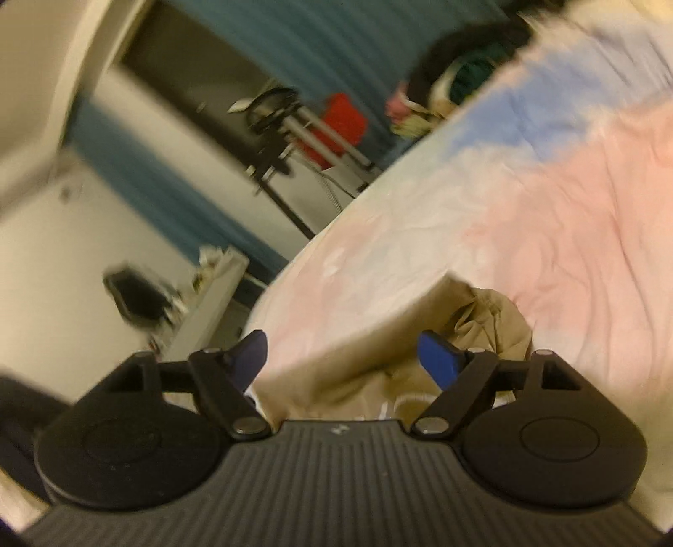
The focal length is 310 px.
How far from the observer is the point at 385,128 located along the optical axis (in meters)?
1.49

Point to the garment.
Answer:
[379,345]

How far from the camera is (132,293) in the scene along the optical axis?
1748mm

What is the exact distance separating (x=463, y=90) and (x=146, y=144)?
2132 millimetres

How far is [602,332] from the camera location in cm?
14.2

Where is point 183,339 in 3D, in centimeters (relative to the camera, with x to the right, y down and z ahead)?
(-79.3, 37.3, 138.2)

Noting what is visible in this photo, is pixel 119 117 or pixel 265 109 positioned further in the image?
pixel 119 117

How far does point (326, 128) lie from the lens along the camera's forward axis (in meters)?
1.22

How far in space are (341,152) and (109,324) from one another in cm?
171.7

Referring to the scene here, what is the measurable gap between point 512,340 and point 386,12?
1607mm

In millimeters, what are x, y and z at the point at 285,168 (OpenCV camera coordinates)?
(-343, -584, 1800)

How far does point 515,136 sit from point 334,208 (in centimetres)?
164.2

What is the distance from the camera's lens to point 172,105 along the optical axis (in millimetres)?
1773

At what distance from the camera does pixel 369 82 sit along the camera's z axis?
1376 millimetres

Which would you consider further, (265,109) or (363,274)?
(265,109)

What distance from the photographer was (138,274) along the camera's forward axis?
186.2 centimetres

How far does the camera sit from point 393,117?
129.4 centimetres

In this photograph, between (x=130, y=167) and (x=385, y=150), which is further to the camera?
(x=130, y=167)
